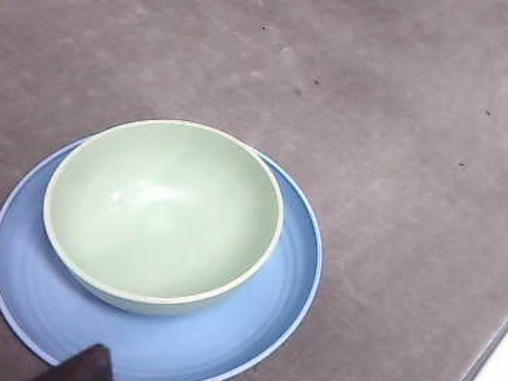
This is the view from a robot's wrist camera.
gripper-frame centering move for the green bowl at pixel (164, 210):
Left by 127mm / down by 84mm.
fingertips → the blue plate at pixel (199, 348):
279mm.
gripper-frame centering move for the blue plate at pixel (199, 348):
Left by 90mm / down by 142mm.
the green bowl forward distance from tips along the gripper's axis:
304mm.
